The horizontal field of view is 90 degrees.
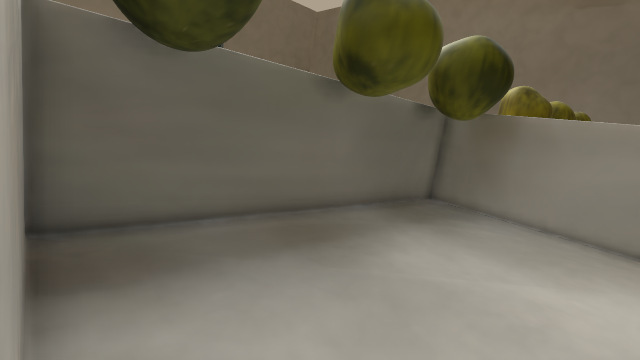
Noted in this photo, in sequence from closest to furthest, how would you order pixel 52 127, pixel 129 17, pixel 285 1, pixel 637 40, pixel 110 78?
pixel 129 17, pixel 52 127, pixel 110 78, pixel 637 40, pixel 285 1

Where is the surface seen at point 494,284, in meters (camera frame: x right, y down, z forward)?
(0.216, 0.129, 0.400)

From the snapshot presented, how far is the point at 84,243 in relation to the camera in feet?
1.147

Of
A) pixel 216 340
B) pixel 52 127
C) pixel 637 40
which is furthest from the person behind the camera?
pixel 637 40

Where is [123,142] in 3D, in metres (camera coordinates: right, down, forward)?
(-0.235, -0.045, 0.386)

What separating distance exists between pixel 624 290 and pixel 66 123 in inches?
28.69

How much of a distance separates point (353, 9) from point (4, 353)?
0.471m

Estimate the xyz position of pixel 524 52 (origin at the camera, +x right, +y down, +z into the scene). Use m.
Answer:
(3.860, -2.407, 6.091)

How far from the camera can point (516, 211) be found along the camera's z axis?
743 mm

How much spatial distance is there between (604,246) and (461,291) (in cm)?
47.3

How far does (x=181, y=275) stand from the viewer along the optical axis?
0.314 metres

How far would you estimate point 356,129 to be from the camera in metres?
0.646

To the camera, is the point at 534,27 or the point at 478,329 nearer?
the point at 478,329

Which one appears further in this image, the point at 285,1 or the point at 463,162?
the point at 285,1

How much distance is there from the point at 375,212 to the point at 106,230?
0.463 meters

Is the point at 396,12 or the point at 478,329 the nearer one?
the point at 478,329

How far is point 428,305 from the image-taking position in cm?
32.6

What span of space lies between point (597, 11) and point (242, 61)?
7216 mm

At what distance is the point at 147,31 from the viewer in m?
0.293

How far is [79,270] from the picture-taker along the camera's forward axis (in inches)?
11.69

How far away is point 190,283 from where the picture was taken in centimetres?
30.2

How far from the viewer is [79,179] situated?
1.201 feet

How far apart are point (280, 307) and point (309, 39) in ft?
36.827
